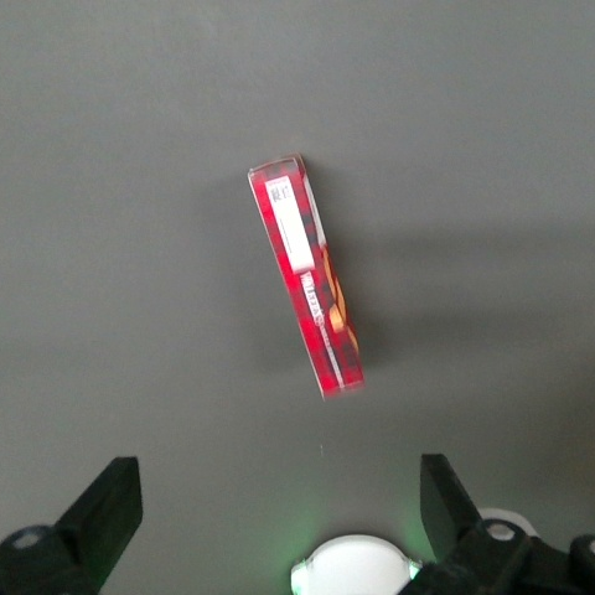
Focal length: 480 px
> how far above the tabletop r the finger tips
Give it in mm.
approx. 353 mm
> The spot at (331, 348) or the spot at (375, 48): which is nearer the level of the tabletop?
the spot at (375, 48)
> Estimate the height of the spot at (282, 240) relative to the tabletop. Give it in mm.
approx. 84 mm
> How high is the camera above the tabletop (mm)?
approx. 484 mm
